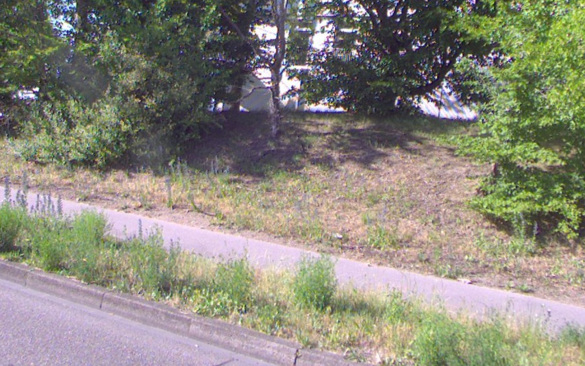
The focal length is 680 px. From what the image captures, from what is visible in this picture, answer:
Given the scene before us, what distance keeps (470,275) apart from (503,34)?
4.59 meters

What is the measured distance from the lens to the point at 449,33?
1397 cm

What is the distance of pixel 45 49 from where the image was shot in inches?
578

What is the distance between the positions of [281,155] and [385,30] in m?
4.50

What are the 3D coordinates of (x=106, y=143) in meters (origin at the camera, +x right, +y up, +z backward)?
(-3.86, 0.78, -13.68)

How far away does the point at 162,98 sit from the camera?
13.5 metres

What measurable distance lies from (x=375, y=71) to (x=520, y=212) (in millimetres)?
7673

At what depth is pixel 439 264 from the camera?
9190mm

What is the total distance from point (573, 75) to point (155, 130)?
7.95m

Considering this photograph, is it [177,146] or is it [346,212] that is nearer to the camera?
[346,212]

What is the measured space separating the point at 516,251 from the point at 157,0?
1093 cm

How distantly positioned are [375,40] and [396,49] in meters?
1.24

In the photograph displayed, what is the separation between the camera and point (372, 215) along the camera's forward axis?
11051 millimetres

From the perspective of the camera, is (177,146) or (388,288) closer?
(388,288)

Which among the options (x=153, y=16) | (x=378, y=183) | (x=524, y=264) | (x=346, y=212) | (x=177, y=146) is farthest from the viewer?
(x=153, y=16)

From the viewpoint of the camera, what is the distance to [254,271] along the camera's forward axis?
712cm

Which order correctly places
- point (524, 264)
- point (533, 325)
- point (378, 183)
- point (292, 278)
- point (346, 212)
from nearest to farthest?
point (533, 325) < point (292, 278) < point (524, 264) < point (346, 212) < point (378, 183)

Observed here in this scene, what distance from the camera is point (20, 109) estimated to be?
15.2m

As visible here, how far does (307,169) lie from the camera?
13.0 meters

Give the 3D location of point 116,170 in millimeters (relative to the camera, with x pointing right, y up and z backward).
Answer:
(-3643, 244, -13633)

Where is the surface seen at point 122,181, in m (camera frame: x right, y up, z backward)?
(-3.35, 0.02, -13.03)

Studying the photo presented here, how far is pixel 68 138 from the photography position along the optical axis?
1381 cm

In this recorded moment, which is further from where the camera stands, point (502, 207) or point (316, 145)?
point (316, 145)
